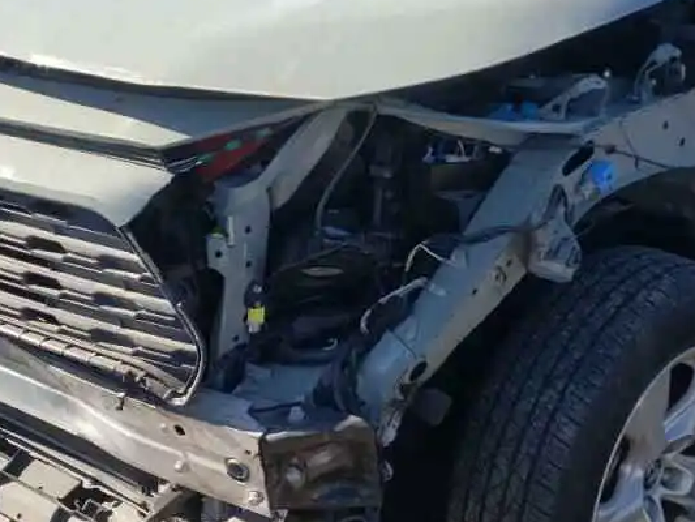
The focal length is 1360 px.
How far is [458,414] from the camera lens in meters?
2.53

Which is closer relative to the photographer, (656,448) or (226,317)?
(226,317)

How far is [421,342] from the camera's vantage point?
2.19 meters

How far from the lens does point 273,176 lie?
2.21 metres

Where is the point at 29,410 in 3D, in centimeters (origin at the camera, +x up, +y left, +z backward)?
(-26, 56, -245)

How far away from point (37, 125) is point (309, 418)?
0.66 m

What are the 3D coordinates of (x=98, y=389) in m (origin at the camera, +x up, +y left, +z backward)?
(-0.21, 0.42, -2.30)

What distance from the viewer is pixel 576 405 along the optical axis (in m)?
2.37

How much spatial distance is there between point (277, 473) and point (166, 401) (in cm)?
23

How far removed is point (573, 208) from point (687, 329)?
40 centimetres

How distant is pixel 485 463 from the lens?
2.41 m

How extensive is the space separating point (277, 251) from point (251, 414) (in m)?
0.32

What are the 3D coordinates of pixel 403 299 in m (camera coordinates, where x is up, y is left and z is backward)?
(-0.06, -0.09, -2.27)

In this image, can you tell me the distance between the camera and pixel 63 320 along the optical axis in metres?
2.29

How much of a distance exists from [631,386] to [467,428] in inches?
12.1

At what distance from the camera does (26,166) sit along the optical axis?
2224 millimetres

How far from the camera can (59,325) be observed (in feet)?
7.57

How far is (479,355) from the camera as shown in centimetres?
252

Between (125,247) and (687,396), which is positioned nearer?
(125,247)

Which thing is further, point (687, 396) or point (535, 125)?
point (687, 396)

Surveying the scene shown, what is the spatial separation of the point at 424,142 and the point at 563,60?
43cm
